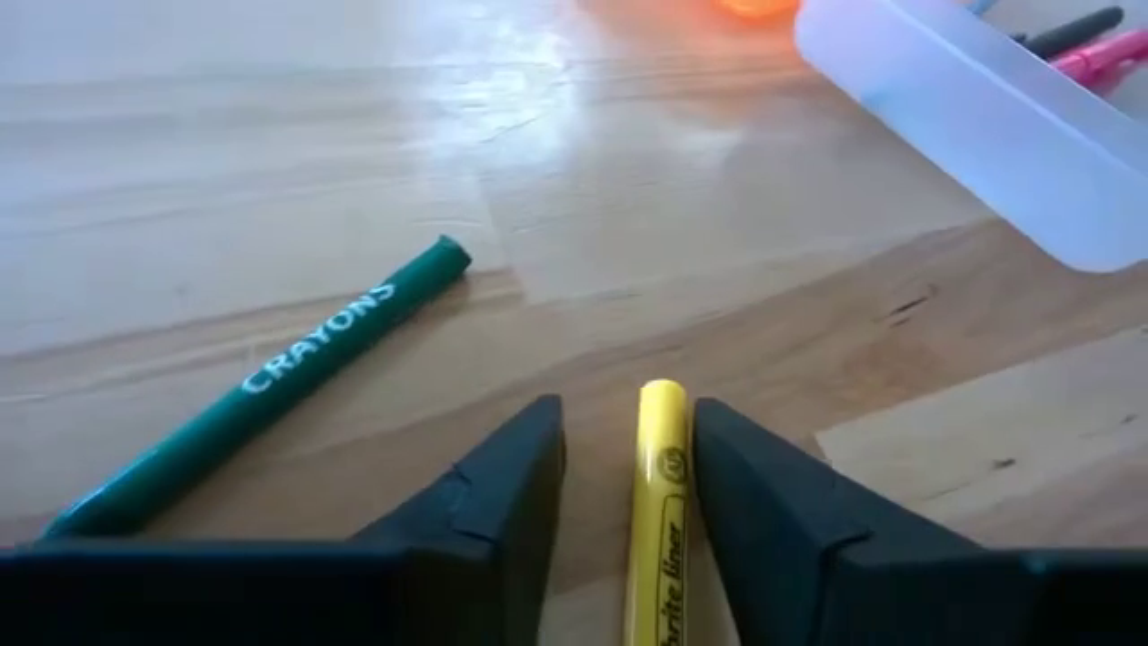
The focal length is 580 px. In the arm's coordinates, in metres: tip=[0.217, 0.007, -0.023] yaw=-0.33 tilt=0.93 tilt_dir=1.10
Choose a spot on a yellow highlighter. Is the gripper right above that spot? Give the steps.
Yellow highlighter: pixel (655, 512)
Going straight down, the gripper lands at: (631, 429)
Gap right in the picture: about 0.003 m
Gap up in the picture: about -0.016 m
Picture right, in the arm's axes = (cos(yaw), sin(yaw)) = (cos(-0.33), sin(-0.33)) = (0.946, -0.324)
Picture up, in the arm's axes = (-sin(yaw), cos(yaw)) = (0.324, 0.946)
Move = gap right * picture right + gap up * picture up = 0.003 * (0.946, -0.324) + (-0.016) * (0.324, 0.946) = (-0.002, -0.016) m
New position = tip + move = (0.217, 0.007) + (-0.002, -0.016) = (0.215, -0.009) m
Distance to move = sqrt((-0.002)^2 + (-0.016)^2) = 0.016 m
Lined up (within 0.02 m)? 0.016 < 0.02, so yes
